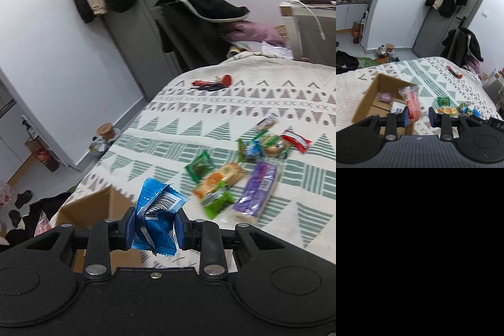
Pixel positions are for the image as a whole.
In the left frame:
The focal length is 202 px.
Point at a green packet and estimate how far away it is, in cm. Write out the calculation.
Position in the image: (200, 165)
Opposite edges: (190, 176), (210, 158)
Span in the image = √((210 − 190)² + (176 − 158)²) = 27 px
Physical span ≈ 5.7 cm
Distance = focal length × physical span ÷ span in the image = 202 × 5.7 ÷ 27 = 42.6 cm
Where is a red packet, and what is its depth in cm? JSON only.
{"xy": [296, 140], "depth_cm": 32.3}
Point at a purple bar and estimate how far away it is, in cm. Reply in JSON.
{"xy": [258, 190], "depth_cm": 29.3}
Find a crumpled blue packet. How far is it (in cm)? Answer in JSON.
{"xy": [158, 209], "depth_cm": 12.7}
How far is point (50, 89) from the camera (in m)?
1.248
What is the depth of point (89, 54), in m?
1.395
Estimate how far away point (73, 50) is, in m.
1.288
